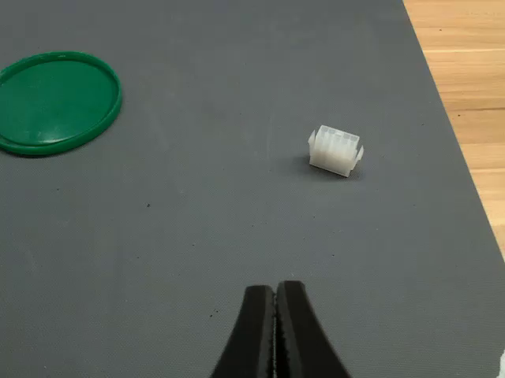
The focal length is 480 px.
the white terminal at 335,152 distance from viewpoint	27.0 cm
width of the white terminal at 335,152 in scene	3.1 cm
